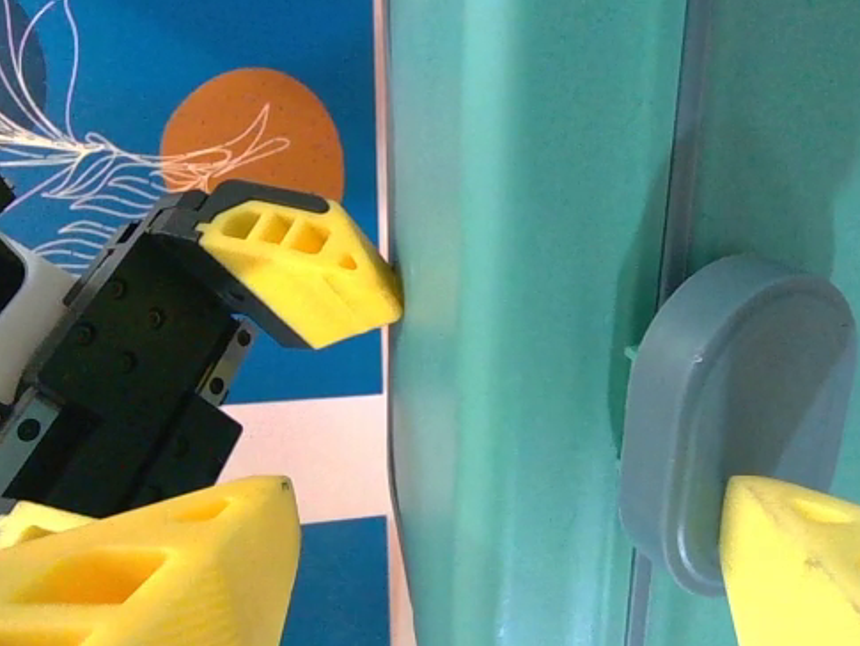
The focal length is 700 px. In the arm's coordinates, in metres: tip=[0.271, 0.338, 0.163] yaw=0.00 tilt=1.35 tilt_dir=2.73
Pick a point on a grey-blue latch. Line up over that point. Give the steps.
Grey-blue latch: at (742, 377)
Where the gripper would land: (623, 501)
Offset right in the picture ≈ 0.011 m
Offset up in the picture ≈ 0.020 m
Picture right, in the arm's axes = (cos(yaw), sin(yaw)) = (cos(0.00), sin(0.00)) = (1.000, 0.000)
Picture up, in the arm's axes = (-sin(yaw), cos(yaw)) = (0.000, 1.000)
Move = offset right * picture right + offset up * picture up = 0.011 * (1.000, 0.000) + 0.020 * (0.000, 1.000) = (0.011, 0.020) m
New position = tip + move = (0.271, 0.338) + (0.011, 0.020) = (0.282, 0.358) m
Distance to move = sqrt(0.011^2 + 0.020^2) = 0.023 m
Lined up already (within 0.02 m)? 0.023 >= 0.02, so no
